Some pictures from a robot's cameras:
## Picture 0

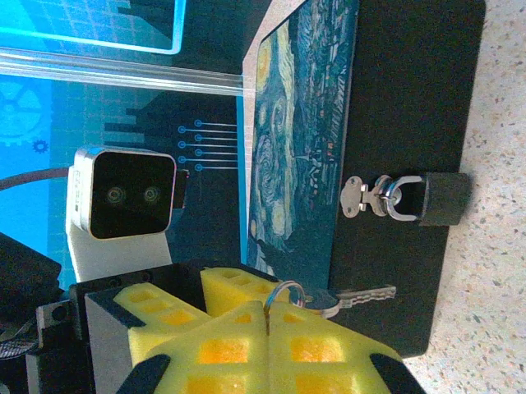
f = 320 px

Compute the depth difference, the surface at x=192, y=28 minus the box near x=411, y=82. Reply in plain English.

Estimated 43.6 cm.

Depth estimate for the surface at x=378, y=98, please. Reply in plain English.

17.0 cm or so.

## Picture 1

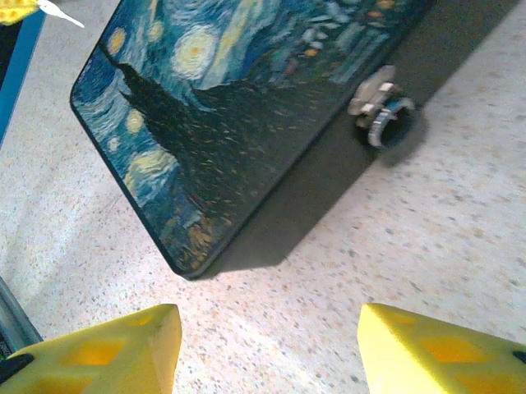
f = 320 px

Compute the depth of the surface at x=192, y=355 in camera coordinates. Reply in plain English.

Around 25.3 cm.

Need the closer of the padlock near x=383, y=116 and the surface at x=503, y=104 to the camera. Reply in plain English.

The padlock near x=383, y=116 is the nearer one.

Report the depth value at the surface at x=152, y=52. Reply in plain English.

Roughly 18.7 cm from the viewpoint.

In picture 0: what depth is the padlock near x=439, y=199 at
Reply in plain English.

Roughly 18.1 cm from the viewpoint.

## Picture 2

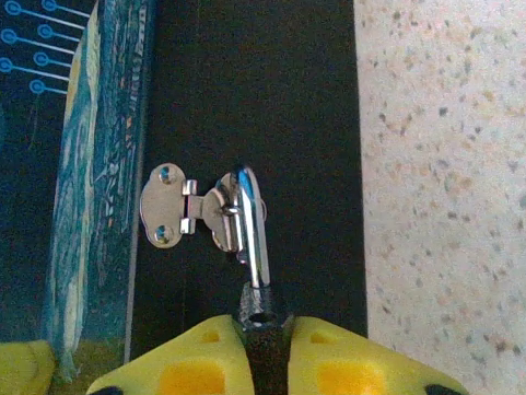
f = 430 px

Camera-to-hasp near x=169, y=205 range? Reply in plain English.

Approximately 11.1 cm.

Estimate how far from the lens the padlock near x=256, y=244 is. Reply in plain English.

Somewhere near 9.2 cm.

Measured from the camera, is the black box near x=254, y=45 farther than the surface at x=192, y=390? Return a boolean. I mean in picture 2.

true

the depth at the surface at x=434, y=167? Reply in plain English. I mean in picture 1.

18.2 cm.

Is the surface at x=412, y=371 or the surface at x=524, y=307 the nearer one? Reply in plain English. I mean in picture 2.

That would be the surface at x=412, y=371.

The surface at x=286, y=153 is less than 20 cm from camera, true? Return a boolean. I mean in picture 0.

false

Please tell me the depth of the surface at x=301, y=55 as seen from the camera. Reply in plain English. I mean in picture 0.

I'd estimate 21.7 cm.

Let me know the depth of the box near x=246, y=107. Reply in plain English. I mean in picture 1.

About 14.8 cm.

